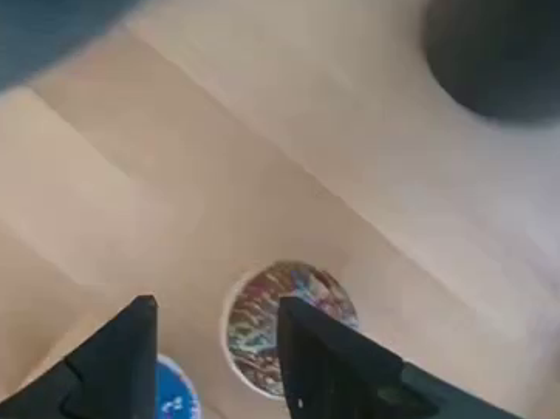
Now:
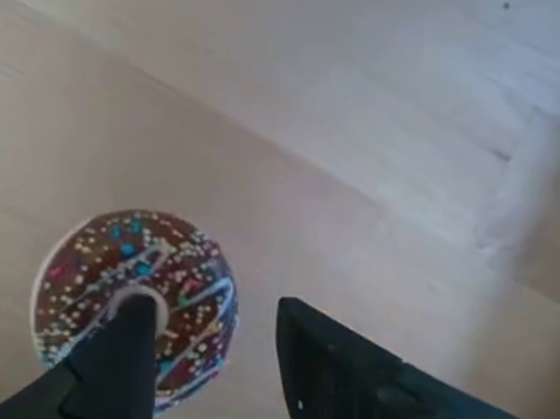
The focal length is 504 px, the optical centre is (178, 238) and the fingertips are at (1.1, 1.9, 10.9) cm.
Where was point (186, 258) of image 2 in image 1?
[334, 298]
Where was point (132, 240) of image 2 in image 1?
[302, 278]
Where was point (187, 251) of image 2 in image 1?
[335, 293]
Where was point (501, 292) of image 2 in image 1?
[544, 385]
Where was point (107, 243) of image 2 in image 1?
[287, 277]
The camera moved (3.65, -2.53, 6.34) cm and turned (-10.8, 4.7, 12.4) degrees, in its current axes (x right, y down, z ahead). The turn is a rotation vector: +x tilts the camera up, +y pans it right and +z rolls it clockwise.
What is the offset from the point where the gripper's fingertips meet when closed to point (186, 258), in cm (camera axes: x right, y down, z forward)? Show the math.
Match in image 1: (334, 298)
Lens distortion: small
Corrected for the turn = (334, 298) rotated by (10.8, -4.7, -12.4) degrees = (289, 173)
Disparity in x = 289 - 186 = 103 px
Pixels from centre = 289 - 178 = 111 px
Depth = (focal length × move right - pixels from centre × move ahead) / disparity = (504 × 3.65 - 111 × 6.34) / 103 = (1839.6 - 703.74) / 103 = 1135.86 / 103 = 11.0 cm
Right of the camera = (x - centre x) × depth / focal length = (186 - 178) × 11.0 / 504 = 0.2 cm
Down from the camera = (y - centre y) × depth / focal length = (258 - 238) × 11.0 / 504 = 0.4 cm
From the fingertips = (right, down, depth) - fingertips = (0.2, 0.4, 11.0) - (1.1, 1.9, 10.9) = (-0.9, -1.5, 0.1) cm
Between the fingers? maybe
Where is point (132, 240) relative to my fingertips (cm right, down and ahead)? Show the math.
Match in image 1: (302, 278)
Lens distortion: small
Corrected for the turn = (302, 278) rotated by (10.8, -4.7, -12.4) degrees = (255, 161)
Disparity in x = 255 - 132 = 123 px
Pixels from centre = 255 - 178 = 77 px
Depth = (focal length × move right - pixels from centre × move ahead) / disparity = (504 × 3.65 - 77 × 6.34) / 123 = (1839.6 - 488.18) / 123 = 1351.42 / 123 = 11.0 cm
Right of the camera = (x - centre x) × depth / focal length = (132 - 178) × 11.0 / 504 = -1.0 cm
Down from the camera = (y - centre y) × depth / focal length = (240 - 238) × 11.0 / 504 = 0.0 cm
From the fingertips = (right, down, depth) - fingertips = (-1.0, 0.0, 11.0) - (1.1, 1.9, 10.9) = (-2.1, -1.9, 0.1) cm
Between the fingers? maybe
